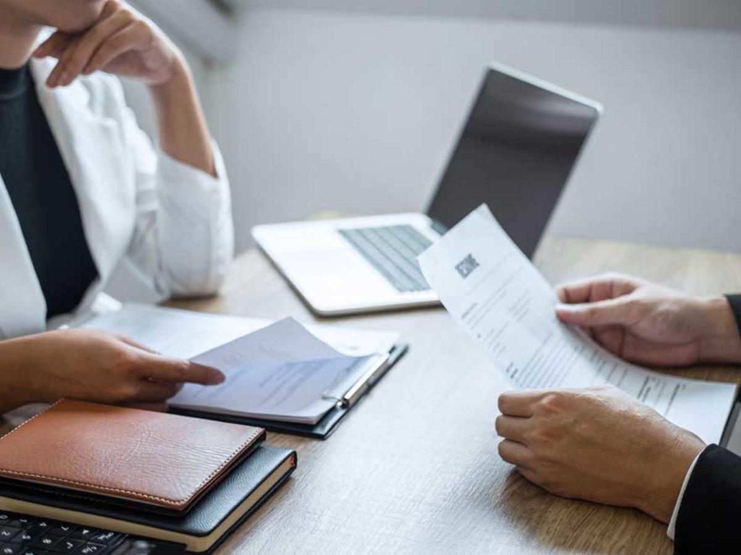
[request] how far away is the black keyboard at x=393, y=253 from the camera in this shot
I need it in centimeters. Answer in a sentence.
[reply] In this image, the depth of the black keyboard at x=393, y=253 is roughly 157.6 centimeters.
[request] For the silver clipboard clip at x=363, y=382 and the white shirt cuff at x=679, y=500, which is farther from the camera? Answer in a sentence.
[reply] In this photo, of the silver clipboard clip at x=363, y=382 and the white shirt cuff at x=679, y=500, the more distant one is the silver clipboard clip.
